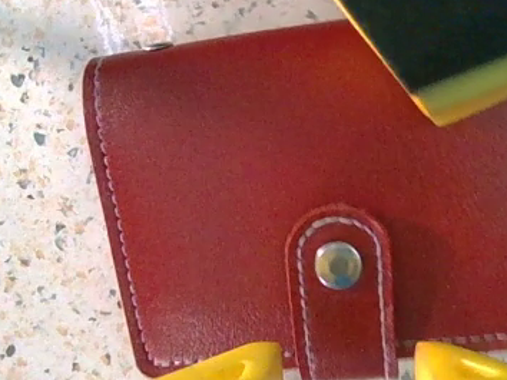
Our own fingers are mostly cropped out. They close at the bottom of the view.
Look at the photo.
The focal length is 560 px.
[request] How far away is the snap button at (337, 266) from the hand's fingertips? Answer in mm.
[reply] 25 millimetres.
